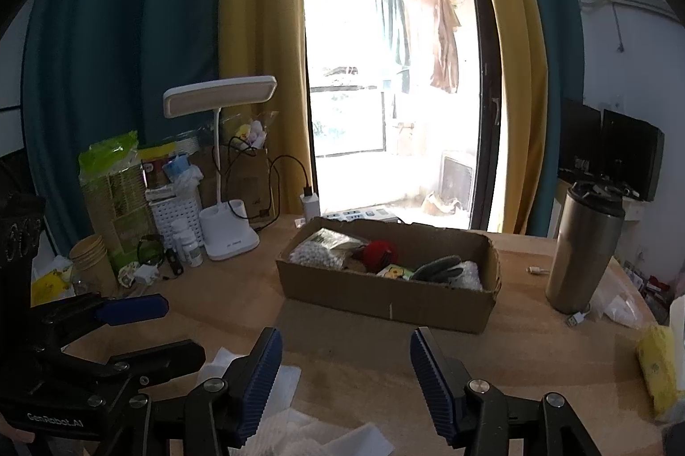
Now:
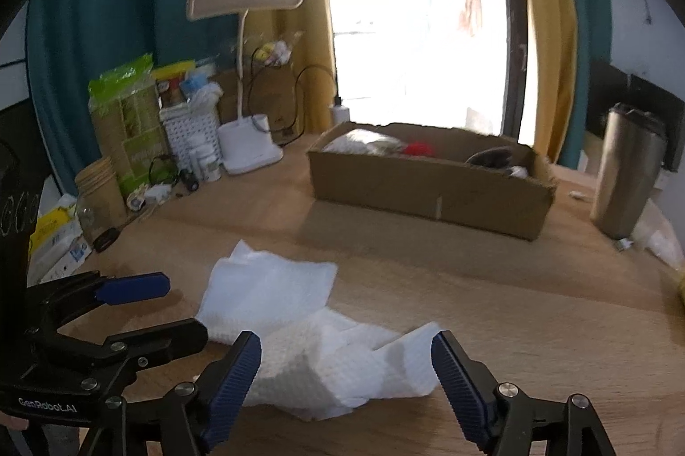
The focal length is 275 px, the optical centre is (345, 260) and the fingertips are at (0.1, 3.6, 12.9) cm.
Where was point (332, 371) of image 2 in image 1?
out of view
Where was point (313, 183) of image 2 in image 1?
[282, 286]
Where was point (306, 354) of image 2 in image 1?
[272, 450]
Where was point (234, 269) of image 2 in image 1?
[216, 369]
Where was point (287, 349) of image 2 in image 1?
[260, 442]
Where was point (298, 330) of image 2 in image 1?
[268, 427]
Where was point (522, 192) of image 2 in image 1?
[466, 298]
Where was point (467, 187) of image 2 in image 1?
[414, 297]
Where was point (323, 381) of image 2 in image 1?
out of view
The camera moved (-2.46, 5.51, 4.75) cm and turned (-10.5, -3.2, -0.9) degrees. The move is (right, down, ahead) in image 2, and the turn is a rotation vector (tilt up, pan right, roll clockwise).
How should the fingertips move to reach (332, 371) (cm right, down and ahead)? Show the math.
Match in image 1: out of view, so can't triangulate
Estimated depth ≈ 13.2 cm
Right of the camera ≈ -0.6 cm
Down from the camera ≈ 5.7 cm
Offset = (right, down, depth) − fingertips = (-0.6, 5.7, 13.2) − (0.1, 3.6, 12.9) = (-0.7, 2.1, 0.3) cm
Between the fingers? no
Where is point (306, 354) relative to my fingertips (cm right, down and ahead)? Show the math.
Match in image 1: (272, 450)
Lens distortion: too large to triangulate
Estimated depth ≈ 13.3 cm
Right of the camera ≈ -2.0 cm
Down from the camera ≈ 4.8 cm
Offset = (right, down, depth) − fingertips = (-2.0, 4.8, 13.3) − (0.1, 3.6, 12.9) = (-2.1, 1.2, 0.4) cm
Between the fingers? maybe
